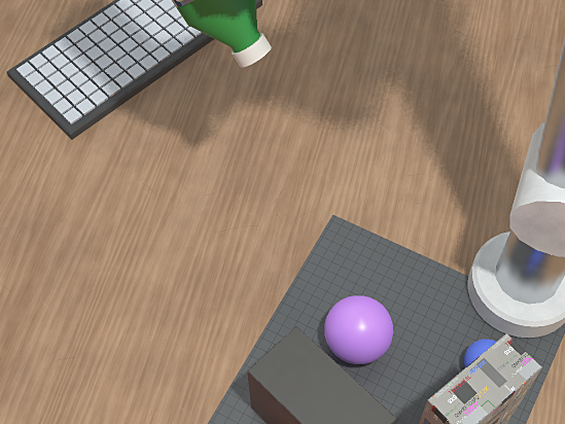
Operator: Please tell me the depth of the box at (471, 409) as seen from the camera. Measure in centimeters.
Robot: 72.5 cm
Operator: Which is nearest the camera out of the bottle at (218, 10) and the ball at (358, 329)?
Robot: the bottle
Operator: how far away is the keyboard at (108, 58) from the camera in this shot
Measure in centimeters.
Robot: 111.5 cm
